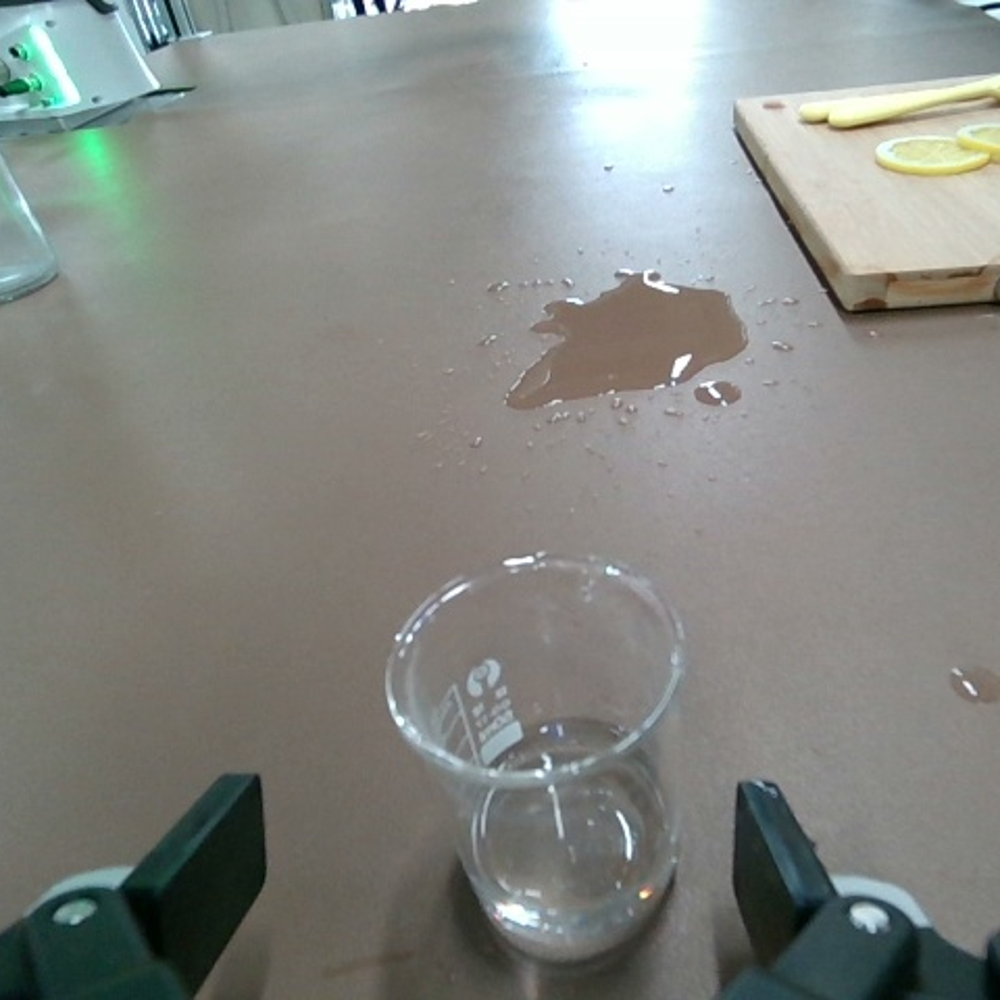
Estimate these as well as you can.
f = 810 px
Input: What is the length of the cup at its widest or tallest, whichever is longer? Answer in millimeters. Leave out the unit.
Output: 83
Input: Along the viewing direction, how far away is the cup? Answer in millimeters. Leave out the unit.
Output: 186
